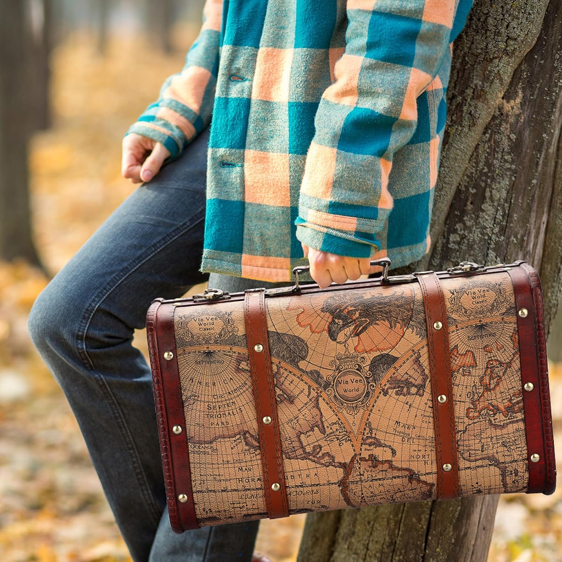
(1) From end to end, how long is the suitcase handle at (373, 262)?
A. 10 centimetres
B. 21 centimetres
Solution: A
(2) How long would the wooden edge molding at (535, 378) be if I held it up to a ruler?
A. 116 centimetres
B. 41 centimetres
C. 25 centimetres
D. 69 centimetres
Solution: C
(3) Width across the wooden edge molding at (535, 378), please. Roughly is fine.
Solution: 3 centimetres.
